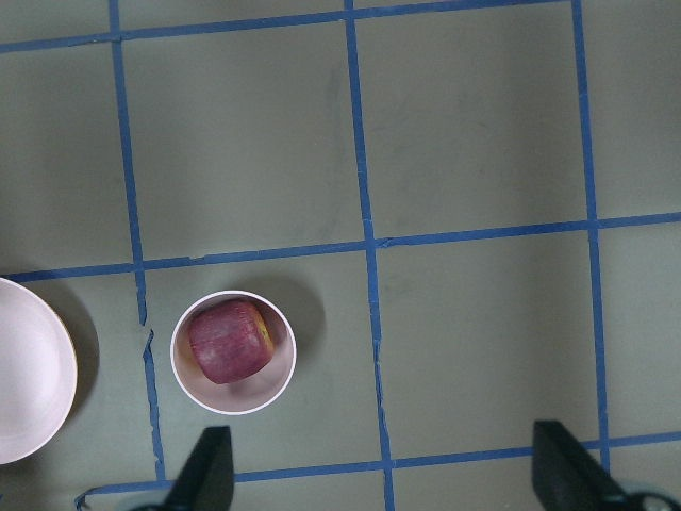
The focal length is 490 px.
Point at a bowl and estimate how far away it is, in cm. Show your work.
Location: (249, 394)
Opposite edges: (170, 352), (296, 352)
Span in pixels = 296 - 170 = 126 px
Real span ≈ 11.9 cm
Depth = focal length · real span / span in pixels = 490 · 11.9 / 126 = 46.3 cm
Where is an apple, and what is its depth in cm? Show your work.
Location: (230, 341)
Opposite edges: (215, 306), (246, 377)
Span in pixels = √((246 - 215)² + (377 - 306)²) = 77 px
Real span ≈ 7.6 cm
Depth = focal length · real span / span in pixels = 490 · 7.6 / 77 = 48.4 cm
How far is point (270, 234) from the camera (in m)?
0.515
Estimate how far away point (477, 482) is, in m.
0.532
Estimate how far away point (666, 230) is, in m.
0.518
